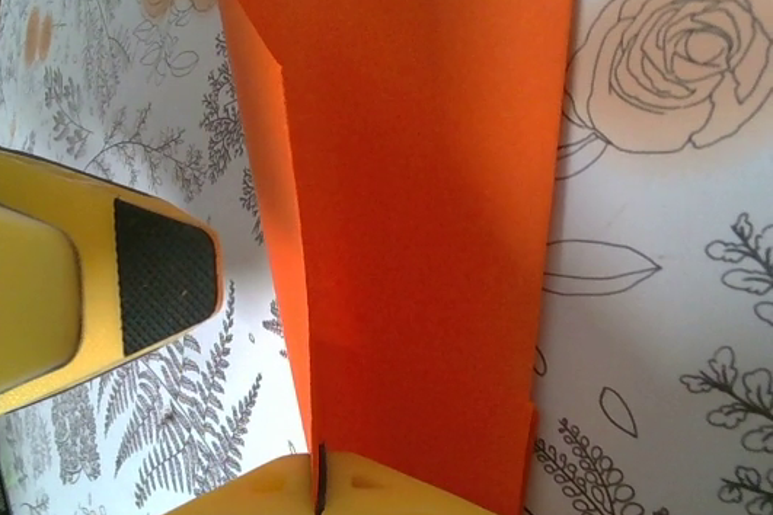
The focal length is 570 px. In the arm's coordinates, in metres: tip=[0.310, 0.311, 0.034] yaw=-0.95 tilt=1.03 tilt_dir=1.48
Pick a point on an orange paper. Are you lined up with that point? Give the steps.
Orange paper: at (399, 44)
Spot straight below the gripper: (407, 465)
Error right in the picture ≈ 0.012 m
Error up in the picture ≈ 0.076 m
Picture right, in the arm's axes = (cos(yaw), sin(yaw)) = (cos(-0.95), sin(-0.95)) = (0.582, -0.813)
Picture up, in the arm's axes = (-sin(yaw), cos(yaw)) = (0.813, 0.582)
Move = error right · picture right + error up · picture up = 0.012 · (0.582, -0.813) + 0.076 · (0.813, 0.582) = (0.069, 0.034) m
New position = tip + move = (0.310, 0.311) + (0.069, 0.034) = (0.379, 0.345) m
Length of the move = √(0.069² + 0.034²) = 0.077 m
Lined up (within 0.02 m)? 0.077 ≥ 0.02, so no
